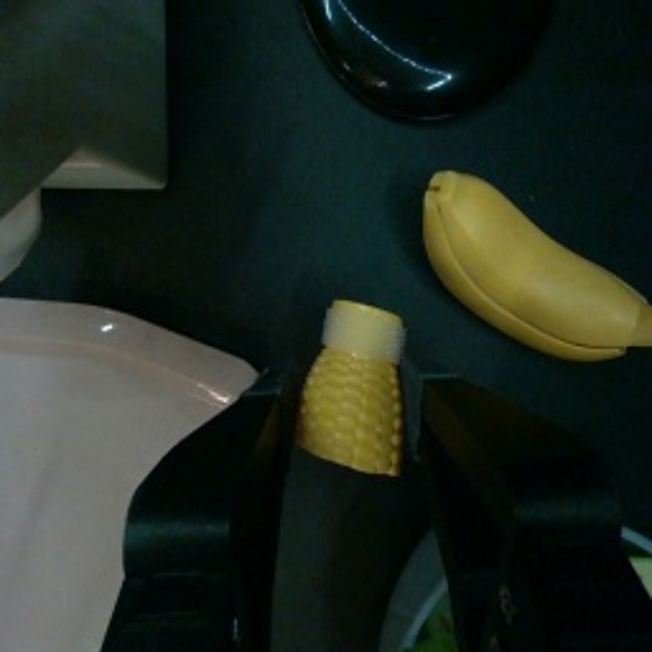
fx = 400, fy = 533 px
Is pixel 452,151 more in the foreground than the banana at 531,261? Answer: No
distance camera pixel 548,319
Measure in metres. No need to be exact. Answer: 0.14 m
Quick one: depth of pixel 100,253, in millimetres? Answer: 167 mm
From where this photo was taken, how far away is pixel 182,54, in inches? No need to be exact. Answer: 6 in
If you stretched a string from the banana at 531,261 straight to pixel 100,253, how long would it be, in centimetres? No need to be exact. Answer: 17 cm
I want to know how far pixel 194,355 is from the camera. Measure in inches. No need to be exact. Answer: 6 in
